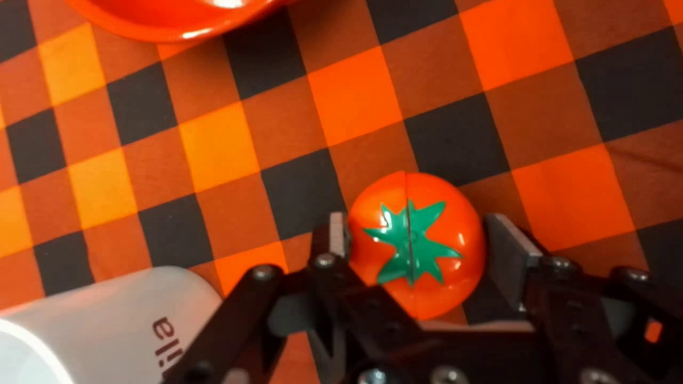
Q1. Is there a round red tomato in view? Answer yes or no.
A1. Yes.

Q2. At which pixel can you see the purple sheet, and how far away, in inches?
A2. Not in this picture.

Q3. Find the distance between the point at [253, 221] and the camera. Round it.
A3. 8 inches.

